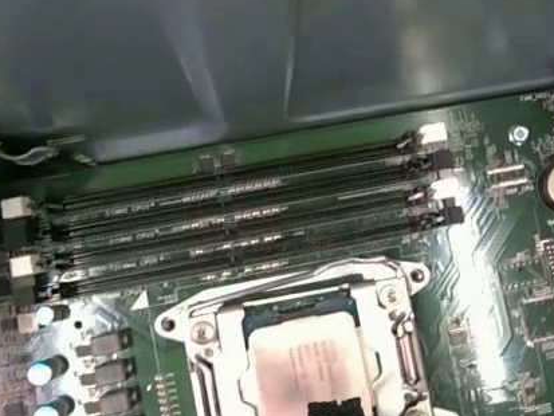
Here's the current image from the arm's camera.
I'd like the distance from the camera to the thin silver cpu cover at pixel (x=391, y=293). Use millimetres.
193
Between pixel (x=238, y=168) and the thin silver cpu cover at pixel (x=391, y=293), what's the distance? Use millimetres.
73
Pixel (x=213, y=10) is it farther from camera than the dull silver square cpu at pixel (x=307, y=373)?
no
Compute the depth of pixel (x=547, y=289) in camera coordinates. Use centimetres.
20.0
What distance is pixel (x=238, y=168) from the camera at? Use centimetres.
20.2
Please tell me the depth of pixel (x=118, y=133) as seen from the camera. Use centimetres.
18.7
